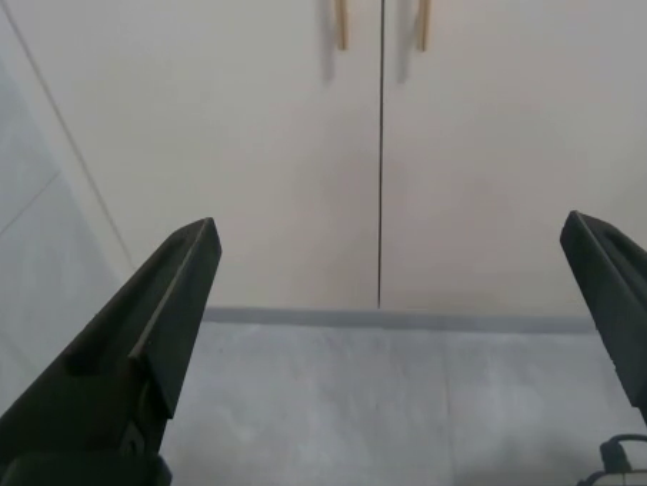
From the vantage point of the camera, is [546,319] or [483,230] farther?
[546,319]

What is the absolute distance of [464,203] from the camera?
0.634 m

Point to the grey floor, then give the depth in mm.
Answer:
[332, 403], 835 mm

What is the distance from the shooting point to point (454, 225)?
0.663m

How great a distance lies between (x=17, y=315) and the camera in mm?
606

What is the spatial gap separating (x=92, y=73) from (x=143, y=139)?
9.3 cm

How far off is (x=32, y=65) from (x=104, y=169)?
5.81 inches

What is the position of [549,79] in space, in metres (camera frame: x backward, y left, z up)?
(-0.500, -0.251, 0.182)

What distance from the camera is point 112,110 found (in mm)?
593

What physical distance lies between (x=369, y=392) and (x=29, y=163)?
24.91 inches

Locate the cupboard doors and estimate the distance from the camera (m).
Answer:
(260, 146), 0.606 m

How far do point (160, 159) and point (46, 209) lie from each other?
0.167m

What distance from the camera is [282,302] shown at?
829 mm

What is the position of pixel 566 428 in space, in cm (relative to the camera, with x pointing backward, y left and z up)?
(-75.5, -41.5, -31.7)

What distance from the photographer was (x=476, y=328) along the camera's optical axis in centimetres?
91.0

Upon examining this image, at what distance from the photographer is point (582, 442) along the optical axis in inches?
28.95

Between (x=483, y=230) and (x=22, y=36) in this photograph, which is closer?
(x=22, y=36)

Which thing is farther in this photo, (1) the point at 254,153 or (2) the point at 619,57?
(1) the point at 254,153

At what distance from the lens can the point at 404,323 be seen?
3.041ft
